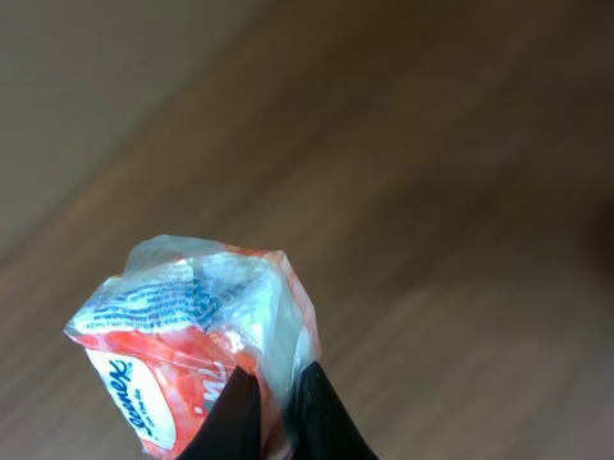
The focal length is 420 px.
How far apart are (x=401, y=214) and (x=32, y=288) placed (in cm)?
27.7

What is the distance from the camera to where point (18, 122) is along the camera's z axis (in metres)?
0.26

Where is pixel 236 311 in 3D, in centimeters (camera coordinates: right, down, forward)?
(-1.5, 1.7, 8.8)

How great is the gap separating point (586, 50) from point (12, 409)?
471 millimetres

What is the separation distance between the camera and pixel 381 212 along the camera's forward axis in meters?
0.28

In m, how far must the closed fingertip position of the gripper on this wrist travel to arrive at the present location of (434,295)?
0.18

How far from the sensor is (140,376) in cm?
9.9

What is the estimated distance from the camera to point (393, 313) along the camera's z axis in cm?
25.5

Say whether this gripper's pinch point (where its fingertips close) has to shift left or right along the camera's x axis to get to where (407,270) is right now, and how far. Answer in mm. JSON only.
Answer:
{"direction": "right", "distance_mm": 68}

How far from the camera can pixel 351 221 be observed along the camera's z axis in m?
0.28

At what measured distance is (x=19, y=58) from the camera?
23.9 centimetres

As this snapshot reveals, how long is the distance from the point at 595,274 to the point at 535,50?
0.17m

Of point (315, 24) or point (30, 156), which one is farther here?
point (315, 24)

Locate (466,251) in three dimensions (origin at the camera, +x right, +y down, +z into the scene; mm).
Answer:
(98, 13, 262)

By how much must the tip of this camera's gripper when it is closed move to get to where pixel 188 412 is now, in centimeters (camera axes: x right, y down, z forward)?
(-2.3, 1.0, 0.4)

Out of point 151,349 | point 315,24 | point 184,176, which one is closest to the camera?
point 151,349

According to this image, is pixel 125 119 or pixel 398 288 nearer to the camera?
pixel 398 288

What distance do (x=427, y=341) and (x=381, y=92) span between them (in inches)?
7.21

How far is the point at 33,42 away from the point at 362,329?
265mm

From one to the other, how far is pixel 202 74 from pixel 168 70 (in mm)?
35

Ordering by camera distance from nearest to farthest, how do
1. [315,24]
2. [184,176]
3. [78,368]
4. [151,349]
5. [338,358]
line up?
[151,349] → [338,358] → [78,368] → [184,176] → [315,24]

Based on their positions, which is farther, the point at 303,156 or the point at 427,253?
the point at 303,156

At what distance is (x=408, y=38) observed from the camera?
1.085ft

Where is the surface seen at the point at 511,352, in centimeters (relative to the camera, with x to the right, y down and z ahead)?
(11.4, 6.8, 23.8)

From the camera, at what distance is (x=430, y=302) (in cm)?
25.5

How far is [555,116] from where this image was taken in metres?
0.29

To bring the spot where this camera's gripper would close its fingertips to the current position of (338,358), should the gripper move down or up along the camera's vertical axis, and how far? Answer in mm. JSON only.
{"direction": "down", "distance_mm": 43}
